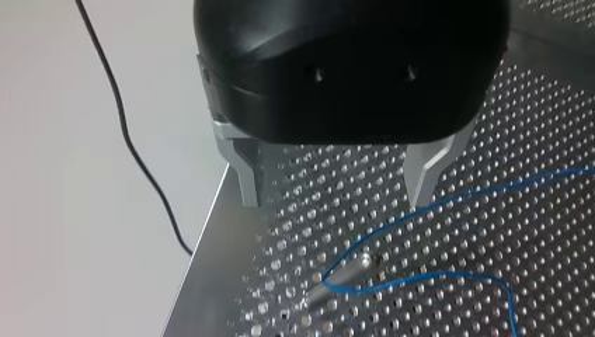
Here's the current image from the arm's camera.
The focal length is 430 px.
which is deeper the surface at [212, 294] or the surface at [515, 282]
surface at [515, 282]
How far is the surface at [319, 274] from the surface at [475, 278]? In millimeters, please.
161
Tell me how far into the scene the surface at [319, 274] sits, measured from the camera. In millimeters, please.
398
Tell me the distance from the viewpoint to the surface at [475, 278]. In millimeters, please.
430
The surface at [315, 249] is how far from the camera? In millimeters, please.
407
